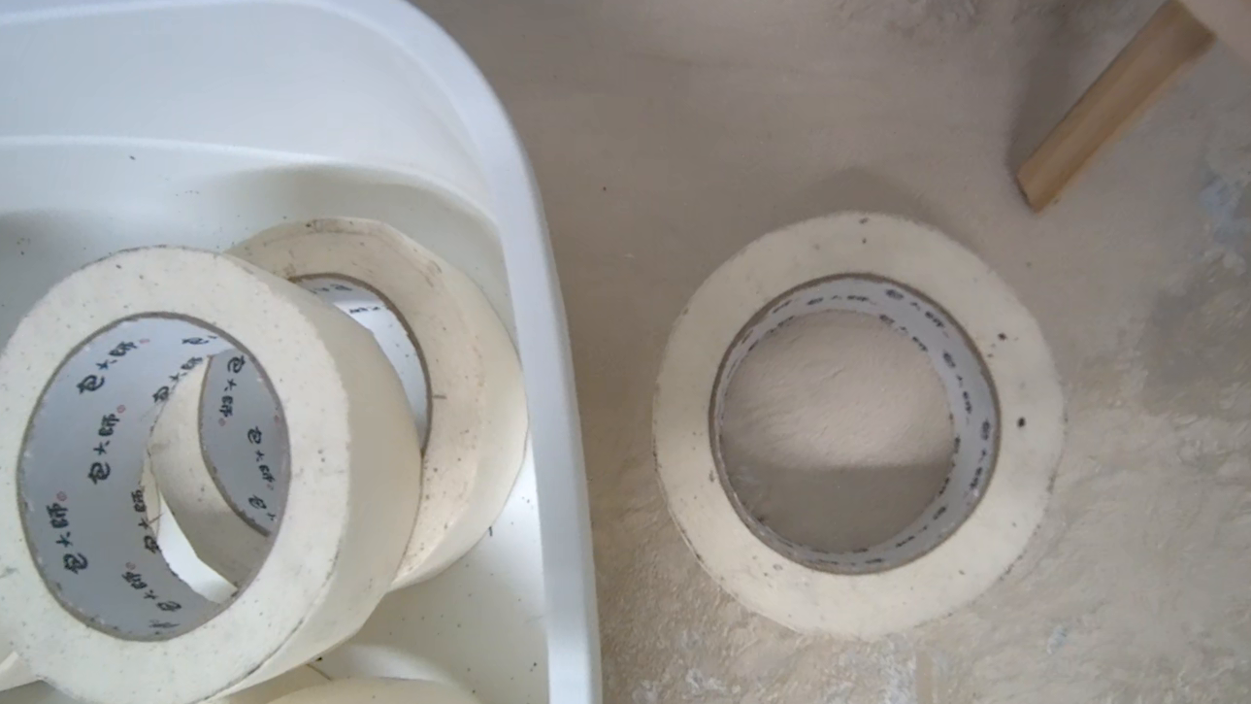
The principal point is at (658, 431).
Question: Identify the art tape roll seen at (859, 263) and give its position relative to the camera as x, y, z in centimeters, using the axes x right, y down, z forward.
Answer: 5.9, -4.5, 19.1

